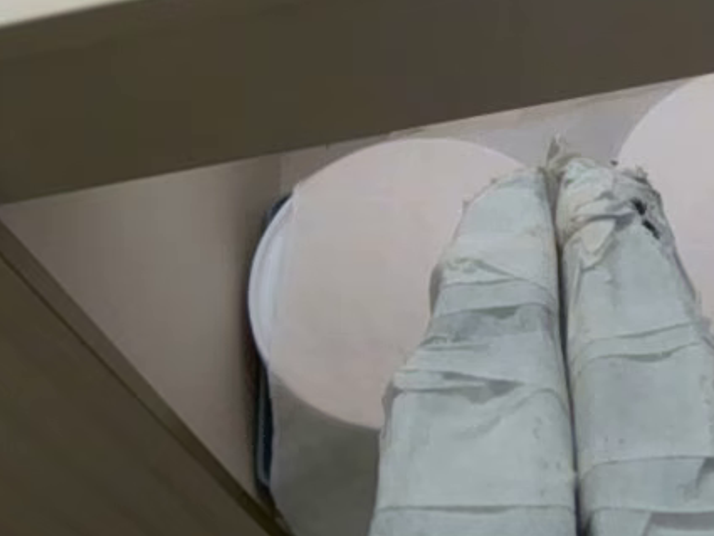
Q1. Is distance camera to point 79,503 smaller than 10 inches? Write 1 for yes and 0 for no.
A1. 0

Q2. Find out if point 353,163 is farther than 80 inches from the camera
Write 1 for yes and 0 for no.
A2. 0

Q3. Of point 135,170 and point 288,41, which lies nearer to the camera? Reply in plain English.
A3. Should be point 288,41.

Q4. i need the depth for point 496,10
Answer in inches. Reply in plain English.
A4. Approximately 15 inches.

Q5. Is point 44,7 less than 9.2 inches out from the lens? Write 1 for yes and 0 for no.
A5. 0

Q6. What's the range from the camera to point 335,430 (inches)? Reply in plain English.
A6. Close to 29 inches.

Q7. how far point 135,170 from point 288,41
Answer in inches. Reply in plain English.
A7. Around 4 inches, point to point.

